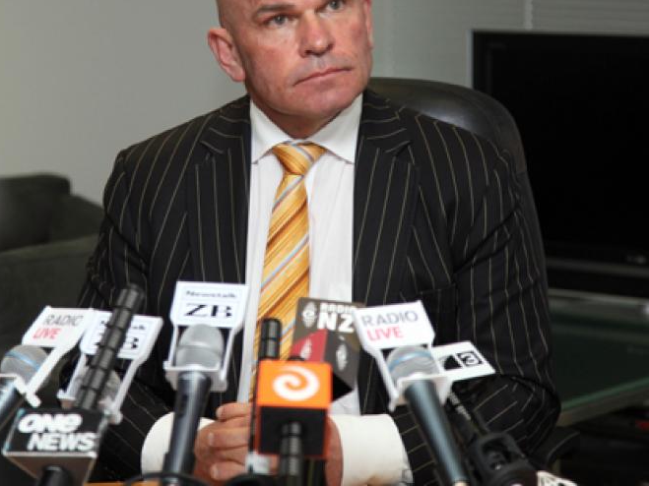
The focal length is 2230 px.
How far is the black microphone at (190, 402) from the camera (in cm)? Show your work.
Edges: (203, 324), (180, 485)
Physical span across the view ≈ 11.9 cm
Span in pixels = √((203 - 180)² + (485 - 324)²) = 163 px
Distance = focal length × physical span / span in pixels = 2230 × 11.9 / 163 = 162.8 cm
